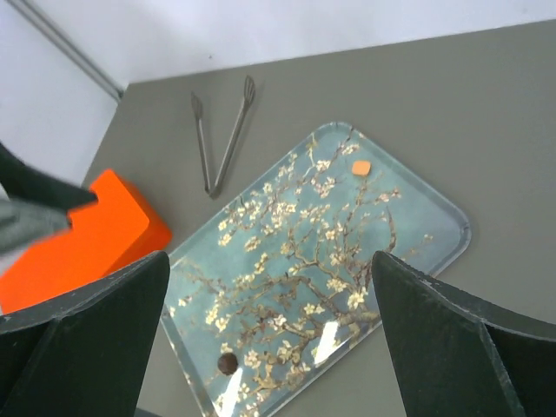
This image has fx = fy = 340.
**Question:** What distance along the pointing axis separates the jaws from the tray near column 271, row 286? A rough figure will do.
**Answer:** About 0.17m.

